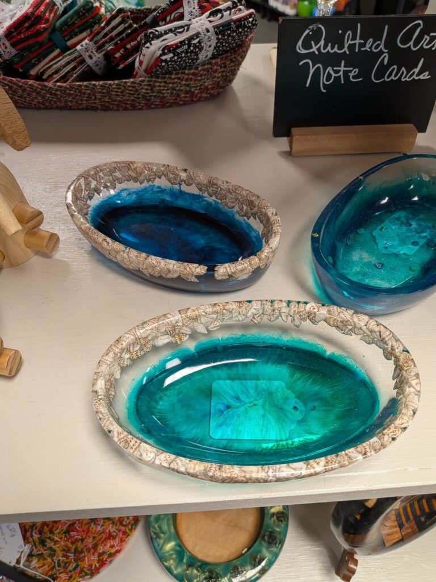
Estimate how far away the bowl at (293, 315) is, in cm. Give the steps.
Edges: (91, 389), (421, 389)
True span ≈ 26.9 cm
Apparent span = 421 - 91 = 330 px
Focal length ≈ 400 px
Depth = focal length × true span / apparent span = 400 × 26.9 / 330 = 32.6 cm
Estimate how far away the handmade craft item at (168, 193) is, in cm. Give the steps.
Edges: (66, 191), (276, 253)
True span ≈ 24.6 cm
Apparent span = √((276 - 66)² + (253 - 191)²) = 219 px
Depth = focal length × true span / apparent span = 400 × 24.6 / 219 = 44.9 cm
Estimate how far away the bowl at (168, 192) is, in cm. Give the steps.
Edges: (65, 193), (275, 254)
True span ≈ 24.5 cm
Apparent span = √((275 - 65)² + (254 - 193)²) = 219 px
Depth = focal length × true span / apparent span = 400 × 24.5 / 219 = 44.7 cm
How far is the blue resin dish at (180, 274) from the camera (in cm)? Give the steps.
Edges: (65, 196), (276, 252)
True span ≈ 24.5 cm
Apparent span = √((276 - 65)² + (252 - 196)²) = 218 px
Depth = focal length × true span / apparent span = 400 × 24.5 / 218 = 45.0 cm
